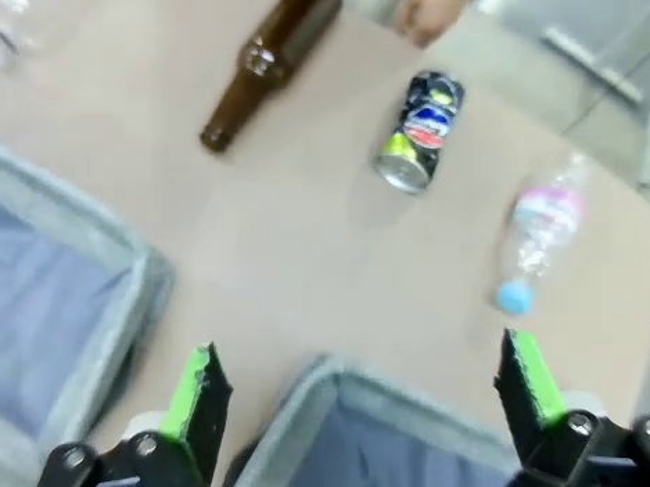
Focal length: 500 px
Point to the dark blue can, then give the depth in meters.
column 419, row 131, 0.42 m
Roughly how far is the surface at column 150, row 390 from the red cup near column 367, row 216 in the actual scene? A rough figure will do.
Not in frame
